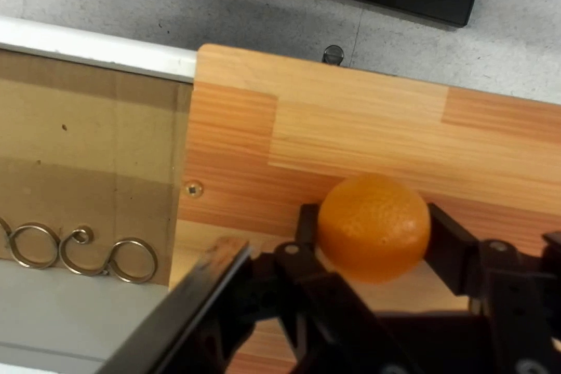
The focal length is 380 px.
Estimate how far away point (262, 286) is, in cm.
11.4
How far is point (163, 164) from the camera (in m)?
0.266
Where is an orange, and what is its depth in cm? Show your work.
Position in the image: (373, 221)
Edges: (318, 218), (428, 237)
Size in the image = √((428 − 318)² + (237 − 218)²) = 112 px
Physical size ≈ 4.2 cm
Depth = focal length × physical size / size in the image = 380 × 4.2 / 112 = 14.2 cm
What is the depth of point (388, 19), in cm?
79.2
